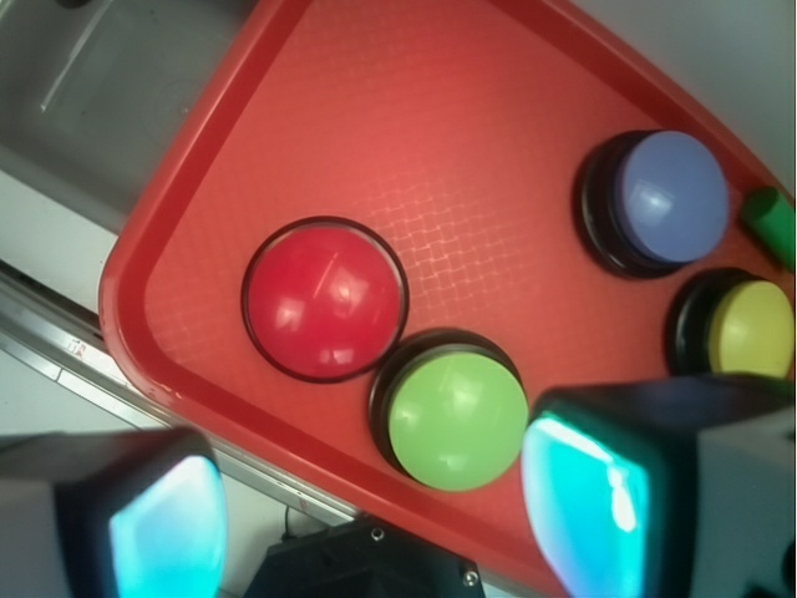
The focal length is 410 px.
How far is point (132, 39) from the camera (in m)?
0.21
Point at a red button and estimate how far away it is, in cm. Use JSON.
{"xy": [325, 299], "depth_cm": 18.7}
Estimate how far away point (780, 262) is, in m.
0.25
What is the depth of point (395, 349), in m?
0.22
